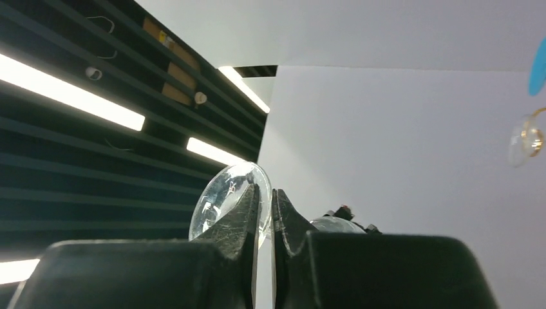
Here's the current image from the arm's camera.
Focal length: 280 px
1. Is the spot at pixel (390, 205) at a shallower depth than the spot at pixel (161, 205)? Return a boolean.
true
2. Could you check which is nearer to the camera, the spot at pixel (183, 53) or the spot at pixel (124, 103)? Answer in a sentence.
Out of the spot at pixel (183, 53) and the spot at pixel (124, 103), closest to the camera is the spot at pixel (124, 103).
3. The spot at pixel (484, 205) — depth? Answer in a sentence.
Seen from the camera, the spot at pixel (484, 205) lies at a depth of 27.7 inches.
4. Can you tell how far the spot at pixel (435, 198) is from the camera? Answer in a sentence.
From where the picture was taken, the spot at pixel (435, 198) is about 29.4 inches away.
